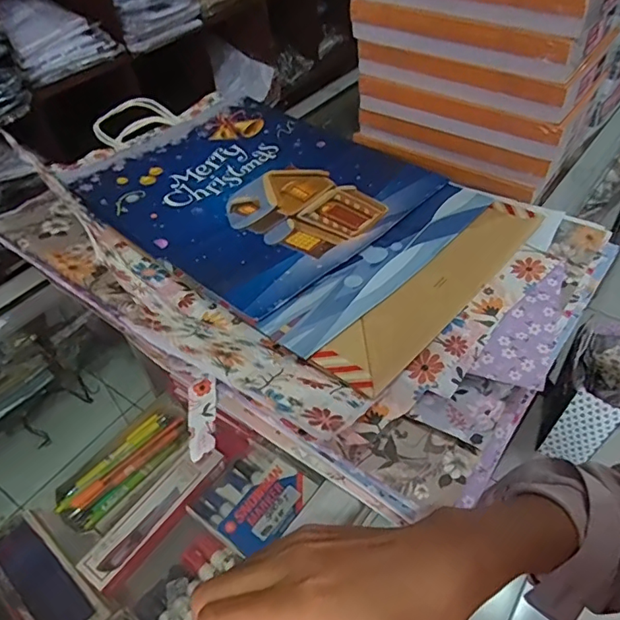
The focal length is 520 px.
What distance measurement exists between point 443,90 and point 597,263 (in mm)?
210

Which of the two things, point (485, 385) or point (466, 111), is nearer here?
point (485, 385)

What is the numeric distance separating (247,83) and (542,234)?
1348 millimetres

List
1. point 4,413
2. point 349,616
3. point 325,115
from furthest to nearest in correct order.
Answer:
point 4,413, point 325,115, point 349,616

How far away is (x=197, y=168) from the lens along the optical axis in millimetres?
575

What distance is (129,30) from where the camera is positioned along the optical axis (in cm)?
119.4

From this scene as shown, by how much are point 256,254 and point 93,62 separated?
923 millimetres

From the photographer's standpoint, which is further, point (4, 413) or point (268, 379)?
point (4, 413)

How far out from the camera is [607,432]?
128.7 centimetres

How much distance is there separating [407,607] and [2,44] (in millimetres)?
1154

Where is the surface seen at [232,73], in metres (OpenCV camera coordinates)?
(-0.233, -0.716, 1.597)

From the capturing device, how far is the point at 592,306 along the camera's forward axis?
68.32 inches

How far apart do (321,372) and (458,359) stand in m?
0.10

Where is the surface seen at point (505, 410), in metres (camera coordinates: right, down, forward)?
(0.136, 0.070, 0.360)

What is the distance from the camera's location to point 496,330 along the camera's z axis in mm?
389

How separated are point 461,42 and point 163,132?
0.35 meters

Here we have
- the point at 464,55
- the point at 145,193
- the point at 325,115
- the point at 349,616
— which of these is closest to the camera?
the point at 349,616

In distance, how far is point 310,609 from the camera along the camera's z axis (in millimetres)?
207

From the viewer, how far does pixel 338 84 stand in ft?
2.33

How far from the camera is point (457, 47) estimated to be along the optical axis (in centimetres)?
45.7

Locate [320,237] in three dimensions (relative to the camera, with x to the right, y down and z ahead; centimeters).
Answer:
(1.0, -6.5, 47.0)

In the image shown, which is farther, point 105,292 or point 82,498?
point 82,498

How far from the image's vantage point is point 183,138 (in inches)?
24.21
